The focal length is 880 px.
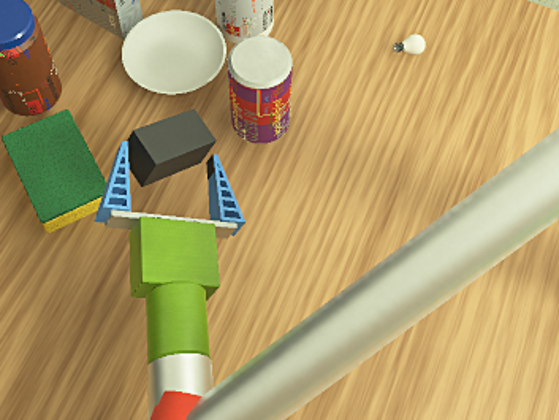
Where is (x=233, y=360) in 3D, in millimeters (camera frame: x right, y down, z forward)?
(-43, 145, 890)

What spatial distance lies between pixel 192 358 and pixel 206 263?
94mm

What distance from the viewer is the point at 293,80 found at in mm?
1029

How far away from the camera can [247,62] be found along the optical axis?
89.3 centimetres

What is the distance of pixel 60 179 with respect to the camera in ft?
3.076

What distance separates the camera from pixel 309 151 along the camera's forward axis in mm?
989

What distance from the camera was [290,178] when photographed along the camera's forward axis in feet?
3.197

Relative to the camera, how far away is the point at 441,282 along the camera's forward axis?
0.622 m

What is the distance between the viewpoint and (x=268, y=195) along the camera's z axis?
0.965 meters

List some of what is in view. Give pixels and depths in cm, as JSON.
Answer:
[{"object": "sponge", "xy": [56, 170], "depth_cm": 94.2}, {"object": "can", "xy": [260, 89], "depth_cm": 88.6}, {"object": "bowl", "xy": [173, 51], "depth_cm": 104.0}]

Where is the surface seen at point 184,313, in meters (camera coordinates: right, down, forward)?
(-0.078, 0.084, 0.759)

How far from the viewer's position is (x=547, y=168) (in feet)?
1.926
